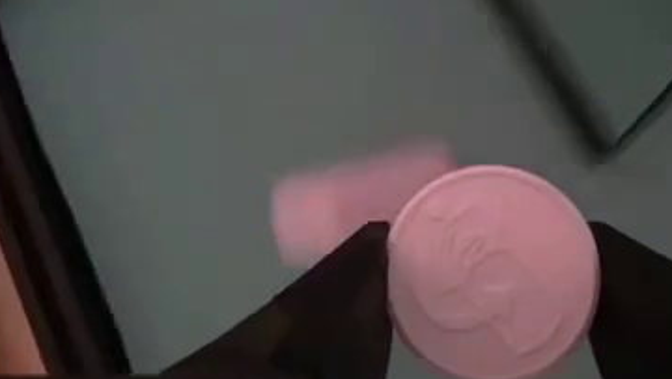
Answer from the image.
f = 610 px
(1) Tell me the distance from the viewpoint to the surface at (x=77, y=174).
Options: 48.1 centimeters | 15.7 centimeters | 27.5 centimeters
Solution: 27.5 centimeters
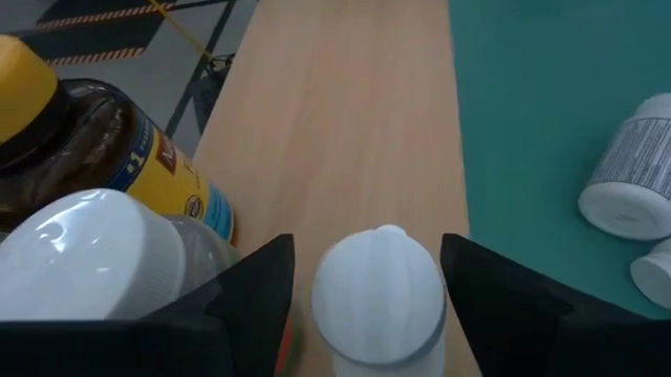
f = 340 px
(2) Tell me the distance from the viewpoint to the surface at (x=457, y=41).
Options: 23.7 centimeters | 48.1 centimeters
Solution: 48.1 centimeters
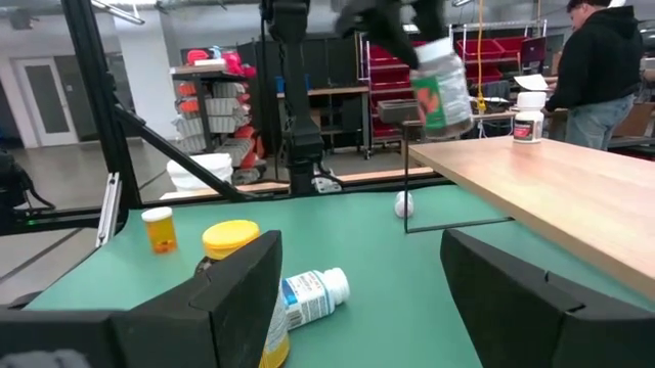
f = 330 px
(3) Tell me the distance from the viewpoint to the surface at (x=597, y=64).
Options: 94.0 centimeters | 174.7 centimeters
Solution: 174.7 centimeters
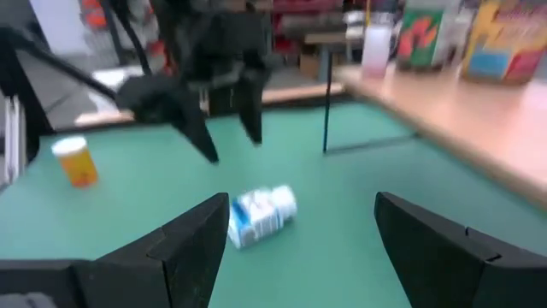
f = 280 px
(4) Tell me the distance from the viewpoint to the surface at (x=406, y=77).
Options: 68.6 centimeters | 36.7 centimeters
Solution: 36.7 centimeters
